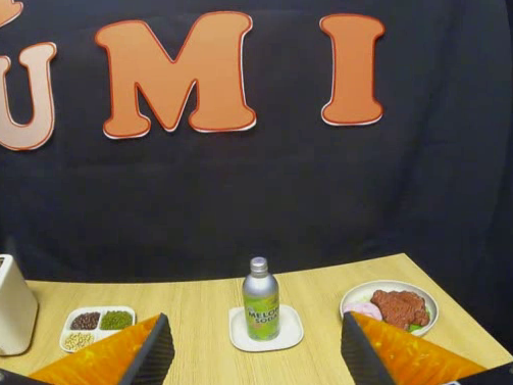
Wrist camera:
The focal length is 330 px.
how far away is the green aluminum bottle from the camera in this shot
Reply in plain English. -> The distance between the lens and the green aluminum bottle is 50.5 centimetres.
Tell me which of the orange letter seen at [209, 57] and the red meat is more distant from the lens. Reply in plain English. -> Between the orange letter seen at [209, 57] and the red meat, the greater distance from the camera belongs to the orange letter.
